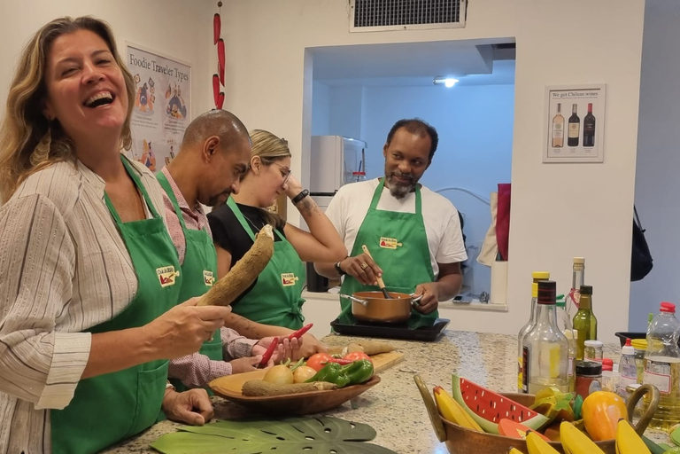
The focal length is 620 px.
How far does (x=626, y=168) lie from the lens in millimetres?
3197

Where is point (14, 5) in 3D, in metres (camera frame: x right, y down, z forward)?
(-1.33, -0.90, 2.53)

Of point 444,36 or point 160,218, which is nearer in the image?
point 160,218

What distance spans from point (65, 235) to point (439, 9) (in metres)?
2.89

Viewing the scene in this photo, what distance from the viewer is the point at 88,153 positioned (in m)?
1.16

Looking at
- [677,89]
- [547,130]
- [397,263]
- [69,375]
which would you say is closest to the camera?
[69,375]

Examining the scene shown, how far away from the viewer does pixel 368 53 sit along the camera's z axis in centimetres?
389

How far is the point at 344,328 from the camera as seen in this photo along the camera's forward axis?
2.21 metres

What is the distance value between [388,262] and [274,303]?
879mm

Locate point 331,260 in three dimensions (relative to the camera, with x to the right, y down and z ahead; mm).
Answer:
(-34, 136, 2531)

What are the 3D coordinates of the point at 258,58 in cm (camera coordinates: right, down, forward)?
(-50, -103, 378)

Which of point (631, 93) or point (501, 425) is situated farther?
point (631, 93)

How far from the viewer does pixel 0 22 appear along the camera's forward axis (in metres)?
2.47

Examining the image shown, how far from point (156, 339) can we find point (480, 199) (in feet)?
17.5

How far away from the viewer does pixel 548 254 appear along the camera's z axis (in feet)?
10.9

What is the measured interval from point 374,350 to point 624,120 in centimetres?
215

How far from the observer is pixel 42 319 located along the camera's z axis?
96 centimetres

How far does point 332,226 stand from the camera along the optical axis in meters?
2.58

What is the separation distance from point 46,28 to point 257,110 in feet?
8.82

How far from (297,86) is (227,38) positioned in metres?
0.56

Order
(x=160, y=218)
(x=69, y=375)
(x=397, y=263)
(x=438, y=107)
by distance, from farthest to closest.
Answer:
1. (x=438, y=107)
2. (x=397, y=263)
3. (x=160, y=218)
4. (x=69, y=375)

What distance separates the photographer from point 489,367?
1.81m

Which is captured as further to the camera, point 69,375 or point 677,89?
point 677,89
